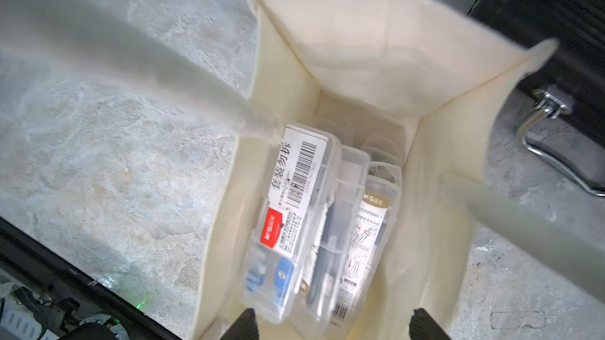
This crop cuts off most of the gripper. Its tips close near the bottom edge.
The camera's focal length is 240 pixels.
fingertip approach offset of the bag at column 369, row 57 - 7.3 centimetres
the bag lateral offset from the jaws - Right 2.0 centimetres
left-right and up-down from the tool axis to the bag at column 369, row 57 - Right 2.0 centimetres, up 9.1 centimetres
